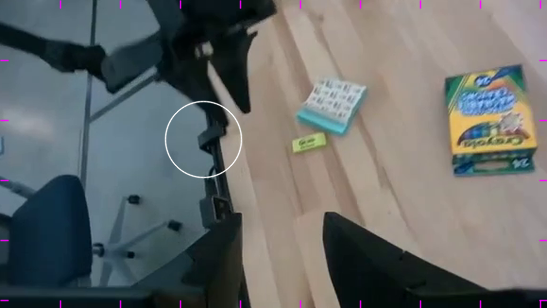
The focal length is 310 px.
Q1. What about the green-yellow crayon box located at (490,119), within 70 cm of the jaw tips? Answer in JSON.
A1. {"value": true}

